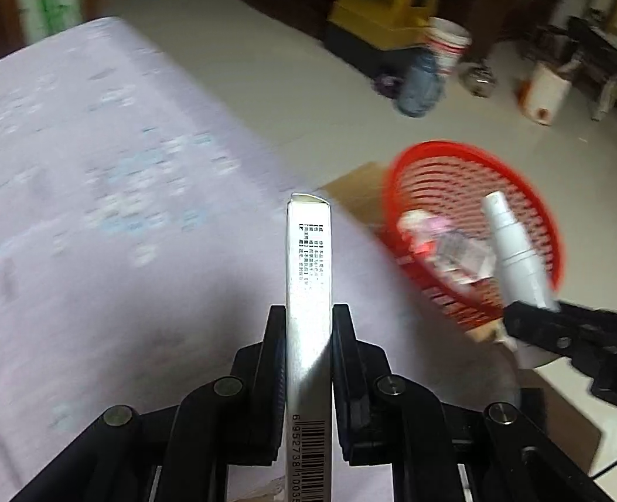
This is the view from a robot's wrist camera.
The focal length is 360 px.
est. distance the tabletop at [48, 214] to the slim silver-white cardboard medicine box at [309, 302] (mm) = 307
depth to pixel [487, 327] (mm) = 457
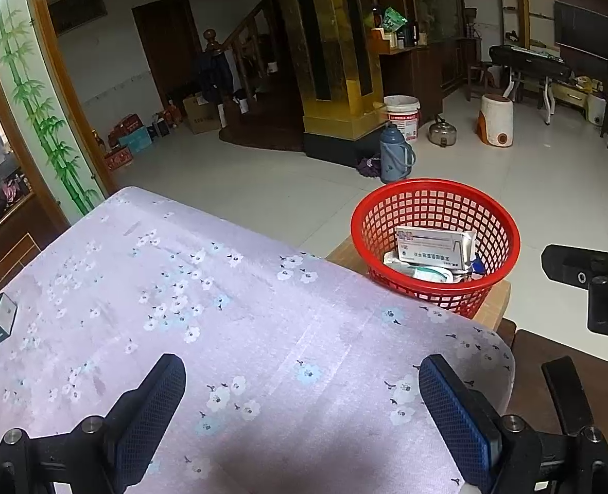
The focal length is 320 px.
est. distance the counter at [223, 319] to pixel [115, 137] (mm) = 4459
depth to the counter at [223, 319] (mm) = 339
